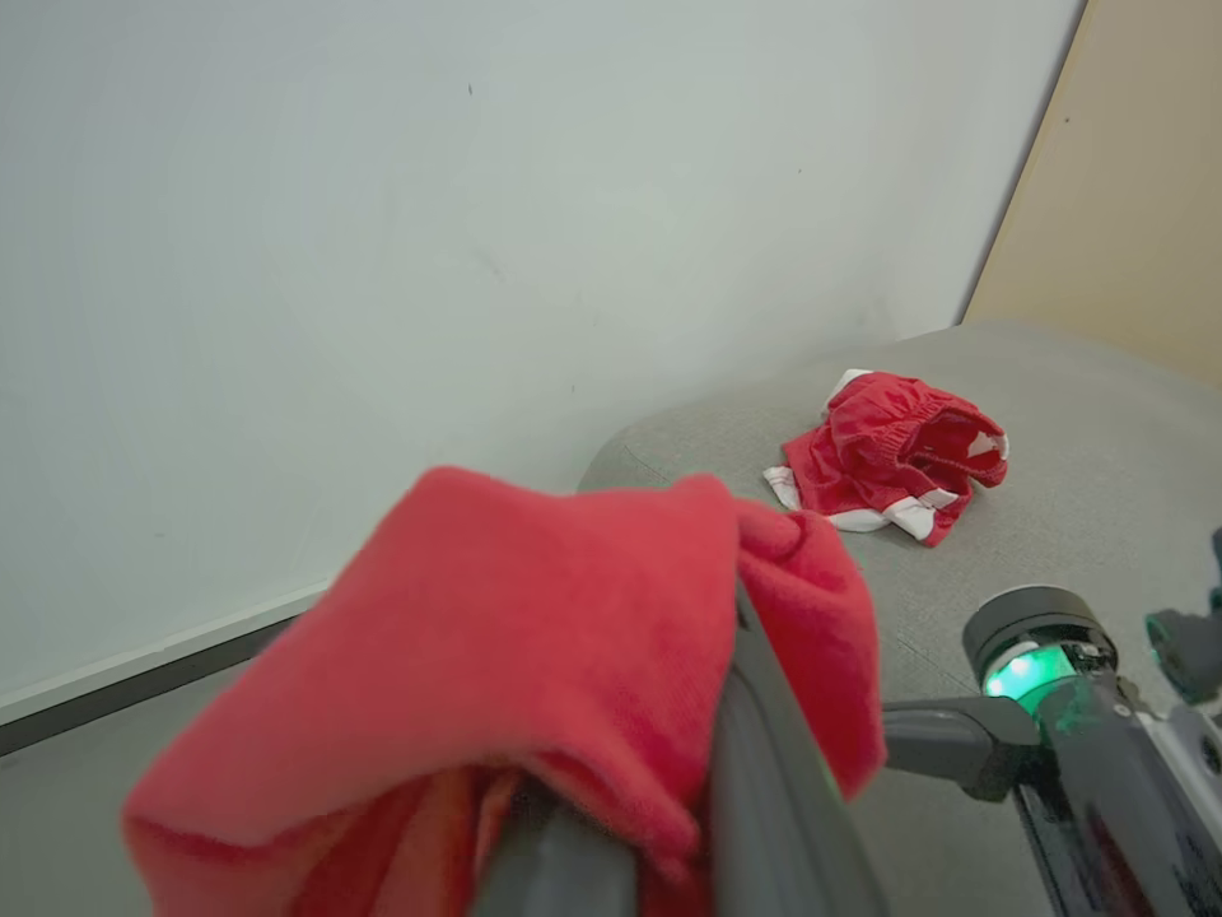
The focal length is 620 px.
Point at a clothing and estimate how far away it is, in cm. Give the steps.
Position in the image: (882, 469)
Edge pixels: (862, 530), (921, 382)
Size in the image = sqrt((921 - 862)**2 + (530 - 382)**2) = 159 px
Real size ~ 12.2 cm
Depth = focal length * real size / size in the image = 620 * 12.2 / 159 = 47.6 cm
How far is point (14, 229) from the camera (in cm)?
40.6
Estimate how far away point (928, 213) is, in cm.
124.4
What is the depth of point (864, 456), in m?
0.47
